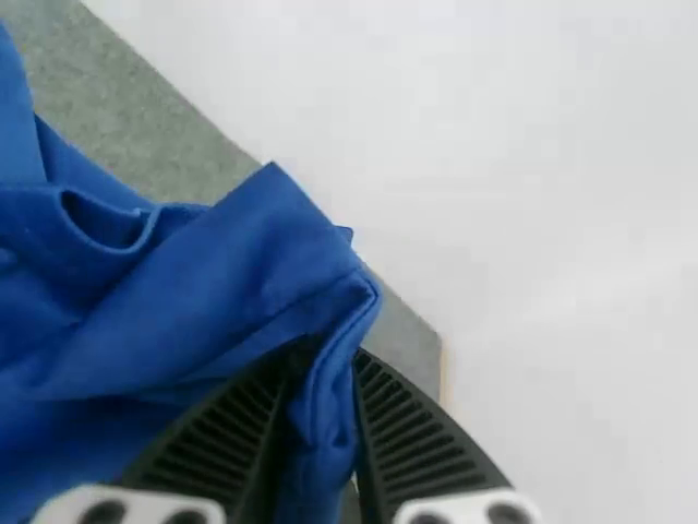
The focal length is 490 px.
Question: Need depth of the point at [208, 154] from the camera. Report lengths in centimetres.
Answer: around 54.0 centimetres

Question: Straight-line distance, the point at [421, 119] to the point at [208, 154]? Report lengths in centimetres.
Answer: around 23.9 centimetres

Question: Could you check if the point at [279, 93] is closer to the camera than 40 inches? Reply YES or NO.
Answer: YES

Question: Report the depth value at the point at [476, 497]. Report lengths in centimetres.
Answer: around 7.6 centimetres

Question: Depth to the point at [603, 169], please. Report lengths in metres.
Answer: around 0.568 metres

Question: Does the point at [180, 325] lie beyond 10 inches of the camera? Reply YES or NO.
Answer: NO

